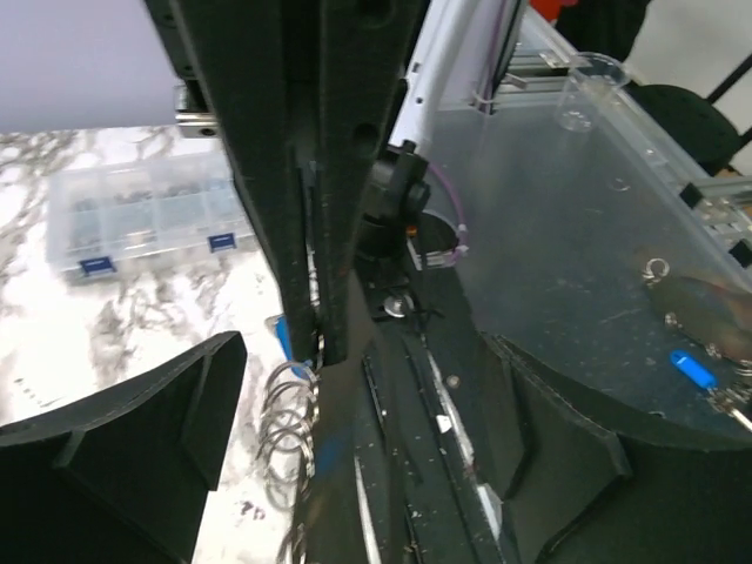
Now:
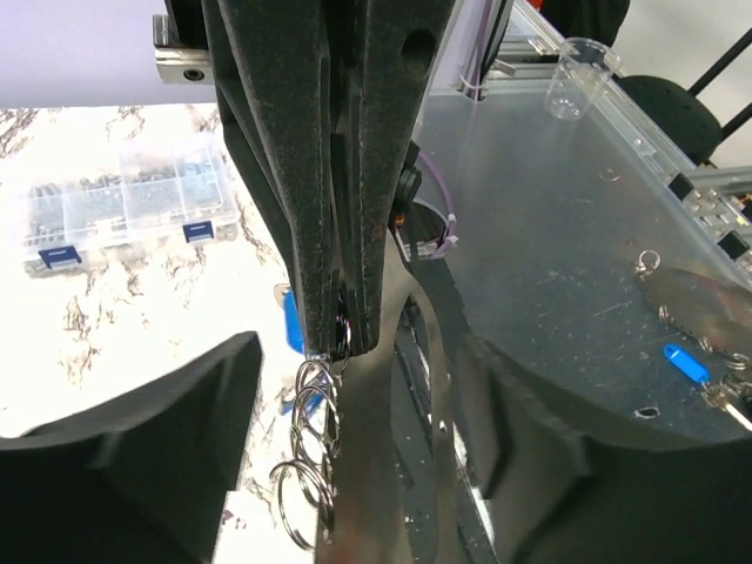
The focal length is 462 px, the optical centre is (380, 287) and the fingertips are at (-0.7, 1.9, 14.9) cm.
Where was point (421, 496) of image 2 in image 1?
[429, 492]
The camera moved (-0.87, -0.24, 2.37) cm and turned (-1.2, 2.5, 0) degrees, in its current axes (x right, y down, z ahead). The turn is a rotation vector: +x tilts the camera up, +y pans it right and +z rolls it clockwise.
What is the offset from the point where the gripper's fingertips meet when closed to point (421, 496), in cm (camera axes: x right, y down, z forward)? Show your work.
Same point in image 1: (429, 492)
Lens distortion: small
Without the rotation = (429, 492) rotated by (1.2, -2.5, 0) degrees = (408, 480)
Shift in y = 480 − 496 = -16 px
Pixels from centre = 480 − 287 = 193 px
Depth = (focal length × move down − pixels from centre × move ahead) / shift = (462 × (-0.24) − 193 × 2.37) / (-16) = (-110.88 − 457.41) / (-16) = -568.29 / (-16) = 35.5 cm
Right of the camera = (x − centre x) × depth / focal length = (421 − 380) × 35.5 / 462 = 3.2 cm
Down from the camera = (y − centre y) × depth / focal length = (496 − 287) × 35.5 / 462 = 16.1 cm
From the fingertips = (right, down, depth) − fingertips = (3.2, 16.1, 35.5) − (-0.7, 1.9, 14.9) = (3.9, 14.2, 20.6) cm
Between the fingers? no
